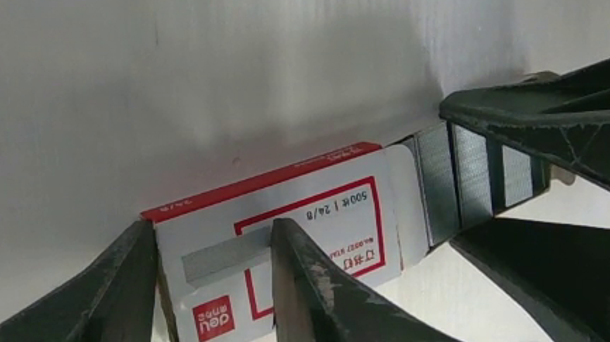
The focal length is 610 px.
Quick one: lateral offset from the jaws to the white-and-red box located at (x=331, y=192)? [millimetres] For the white-and-red box located at (x=331, y=192): 31 millimetres right.
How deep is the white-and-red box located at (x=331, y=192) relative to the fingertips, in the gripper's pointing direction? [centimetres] Still 1.2 centimetres.
